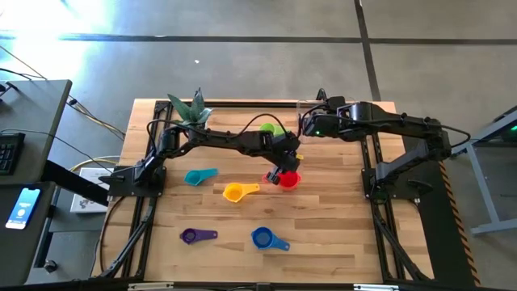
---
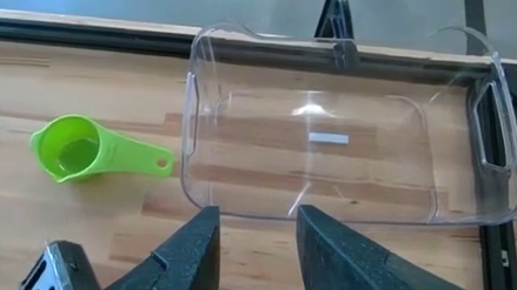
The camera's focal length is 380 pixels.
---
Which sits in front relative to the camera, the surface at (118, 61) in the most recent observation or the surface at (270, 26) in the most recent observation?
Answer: the surface at (118, 61) in the most recent observation
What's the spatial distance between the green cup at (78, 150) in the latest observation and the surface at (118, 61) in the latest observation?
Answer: 11.4cm
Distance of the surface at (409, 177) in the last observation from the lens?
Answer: 40.1cm
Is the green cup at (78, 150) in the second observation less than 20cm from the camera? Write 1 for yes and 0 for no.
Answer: 0
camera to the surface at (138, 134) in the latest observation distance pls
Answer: 40.3cm
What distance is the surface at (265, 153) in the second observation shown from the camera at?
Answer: 40.2cm
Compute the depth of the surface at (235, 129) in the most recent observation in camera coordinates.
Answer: 41.0cm
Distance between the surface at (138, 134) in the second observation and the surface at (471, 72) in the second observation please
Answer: 36.0cm
